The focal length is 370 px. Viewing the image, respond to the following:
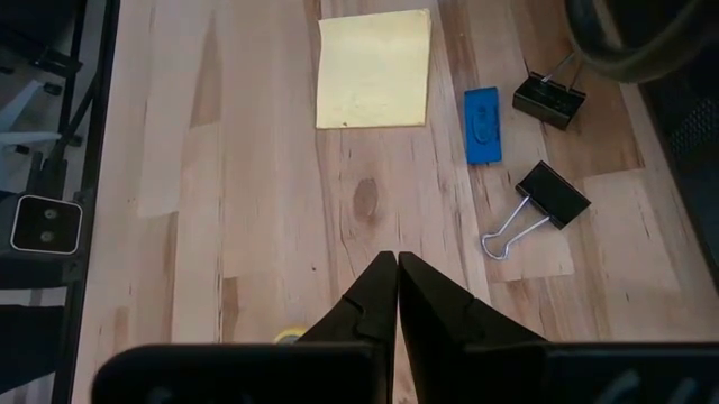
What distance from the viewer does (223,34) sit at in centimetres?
31.3

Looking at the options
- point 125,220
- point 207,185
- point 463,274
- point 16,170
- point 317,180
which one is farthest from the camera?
point 16,170

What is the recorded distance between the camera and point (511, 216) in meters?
0.20

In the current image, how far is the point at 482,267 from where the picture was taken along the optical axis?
0.20m

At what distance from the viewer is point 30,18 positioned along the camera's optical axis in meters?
1.92

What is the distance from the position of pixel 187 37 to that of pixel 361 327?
1.166 ft

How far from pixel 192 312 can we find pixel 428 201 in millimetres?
183

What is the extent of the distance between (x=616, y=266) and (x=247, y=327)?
0.22 m

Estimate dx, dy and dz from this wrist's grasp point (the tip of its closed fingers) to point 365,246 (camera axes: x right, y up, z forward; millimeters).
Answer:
(-10, -8, 116)

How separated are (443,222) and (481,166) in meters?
0.04

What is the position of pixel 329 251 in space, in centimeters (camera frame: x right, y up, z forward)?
(-2.3, -3.1, 23.3)

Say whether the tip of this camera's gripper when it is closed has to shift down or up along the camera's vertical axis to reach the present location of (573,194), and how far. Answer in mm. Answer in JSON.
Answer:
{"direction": "up", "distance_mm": 23}

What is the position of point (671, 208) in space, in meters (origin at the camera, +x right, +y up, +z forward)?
(0.150, -0.002, 0.177)

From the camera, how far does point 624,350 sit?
3.4 cm

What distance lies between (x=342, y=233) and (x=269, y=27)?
0.19 m

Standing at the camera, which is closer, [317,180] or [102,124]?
[317,180]

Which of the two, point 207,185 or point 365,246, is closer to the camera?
point 365,246

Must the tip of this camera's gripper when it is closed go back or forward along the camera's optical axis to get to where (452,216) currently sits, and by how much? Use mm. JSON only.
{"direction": "forward", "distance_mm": 103}

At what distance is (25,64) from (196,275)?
2.59 m

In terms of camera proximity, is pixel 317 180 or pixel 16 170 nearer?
pixel 317 180

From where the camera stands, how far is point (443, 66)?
236mm

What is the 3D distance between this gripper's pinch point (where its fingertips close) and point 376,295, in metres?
0.04

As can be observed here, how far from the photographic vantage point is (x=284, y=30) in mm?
290

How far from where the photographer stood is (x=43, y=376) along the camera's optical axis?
0.29m

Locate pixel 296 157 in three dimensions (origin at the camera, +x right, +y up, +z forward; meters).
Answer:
(-0.049, 0.032, 0.258)

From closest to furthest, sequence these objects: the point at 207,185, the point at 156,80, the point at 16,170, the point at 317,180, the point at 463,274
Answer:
the point at 463,274 < the point at 317,180 < the point at 207,185 < the point at 156,80 < the point at 16,170

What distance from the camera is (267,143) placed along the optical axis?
269 millimetres
